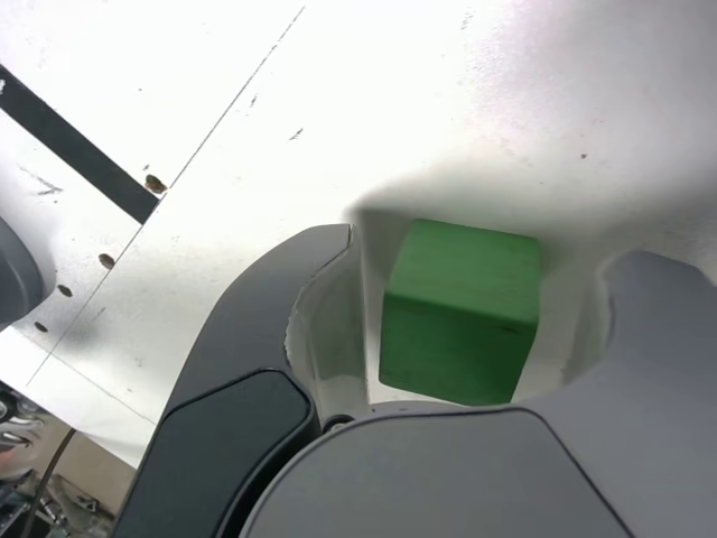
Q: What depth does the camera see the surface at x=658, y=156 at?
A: 0.112 metres
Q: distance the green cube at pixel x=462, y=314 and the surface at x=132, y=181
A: 0.139 metres
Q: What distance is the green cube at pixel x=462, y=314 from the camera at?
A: 0.110 metres
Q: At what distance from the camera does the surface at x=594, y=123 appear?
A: 0.112 metres
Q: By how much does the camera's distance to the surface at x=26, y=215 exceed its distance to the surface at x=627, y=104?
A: 0.101 metres
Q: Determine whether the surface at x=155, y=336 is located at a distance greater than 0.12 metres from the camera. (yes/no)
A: yes
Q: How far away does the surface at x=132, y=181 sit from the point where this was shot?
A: 0.173 metres
